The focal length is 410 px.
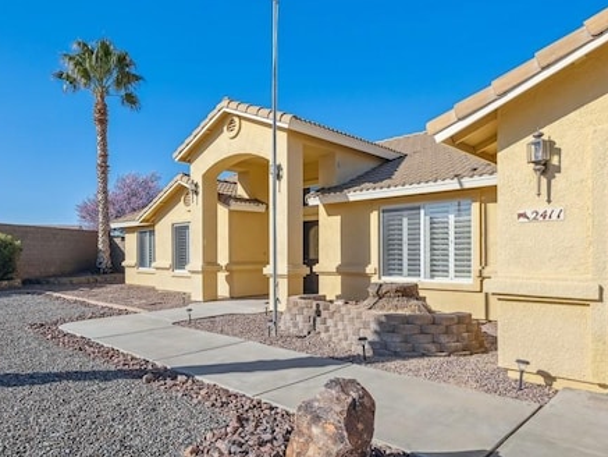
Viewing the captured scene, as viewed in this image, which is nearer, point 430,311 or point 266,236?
point 430,311

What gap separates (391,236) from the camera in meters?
12.2

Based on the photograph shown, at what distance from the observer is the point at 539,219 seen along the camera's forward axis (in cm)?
606

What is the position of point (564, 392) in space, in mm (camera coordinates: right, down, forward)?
(3281, 2106, 5666)

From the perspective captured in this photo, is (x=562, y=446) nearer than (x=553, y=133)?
Yes

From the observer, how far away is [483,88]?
6.46 meters

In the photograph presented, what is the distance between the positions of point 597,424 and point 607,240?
2.18 meters

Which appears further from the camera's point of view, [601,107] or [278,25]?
[278,25]

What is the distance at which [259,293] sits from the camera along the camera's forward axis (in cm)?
1614

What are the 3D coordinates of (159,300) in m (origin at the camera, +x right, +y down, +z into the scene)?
(-5.44, 2.68, 14.67)

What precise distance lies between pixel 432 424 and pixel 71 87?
25.0 meters

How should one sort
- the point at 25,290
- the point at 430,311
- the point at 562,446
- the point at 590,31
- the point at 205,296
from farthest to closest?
the point at 25,290, the point at 205,296, the point at 430,311, the point at 590,31, the point at 562,446

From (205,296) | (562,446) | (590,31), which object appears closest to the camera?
(562,446)

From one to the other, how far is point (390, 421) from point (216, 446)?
192 centimetres

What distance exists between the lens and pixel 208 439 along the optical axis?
13.1ft

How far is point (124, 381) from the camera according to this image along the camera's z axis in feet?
18.8

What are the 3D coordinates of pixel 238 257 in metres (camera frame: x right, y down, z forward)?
(-2.57, 1.10, 15.52)

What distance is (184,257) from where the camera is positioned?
57.7 ft

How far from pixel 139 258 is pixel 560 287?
18808mm

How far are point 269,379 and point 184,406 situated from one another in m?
1.39

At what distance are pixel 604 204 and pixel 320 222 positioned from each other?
8.74 m

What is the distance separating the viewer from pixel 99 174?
22.8m

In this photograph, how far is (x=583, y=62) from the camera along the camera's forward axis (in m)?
5.81
